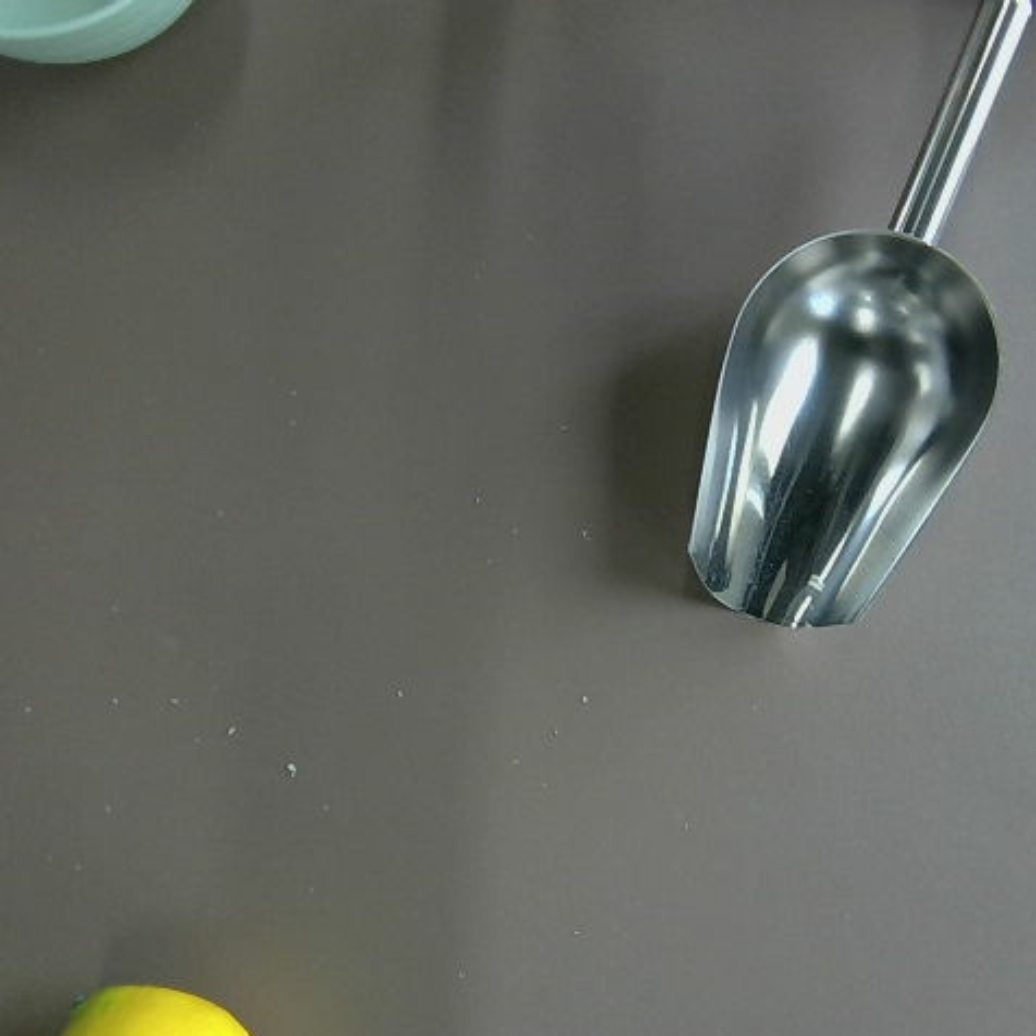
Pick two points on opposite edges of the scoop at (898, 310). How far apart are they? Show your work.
True size ≈ 8.6 cm
Endpoints: (763, 279), (996, 333)
Apparent size = √((996 − 763)² + (333 − 279)²) = 239 px
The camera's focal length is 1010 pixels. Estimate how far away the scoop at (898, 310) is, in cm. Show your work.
Distance from the camera = focal length × true size ÷ apparent size = 1010 × 8.6 ÷ 239 = 36.3 cm
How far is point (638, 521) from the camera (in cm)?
39.6
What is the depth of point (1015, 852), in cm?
39.1
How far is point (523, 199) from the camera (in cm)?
40.5
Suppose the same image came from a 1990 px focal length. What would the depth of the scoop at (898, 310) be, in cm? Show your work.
Distance from the camera = focal length × true size ÷ apparent size = 1990 × 8.6 ÷ 239 = 71.6 cm
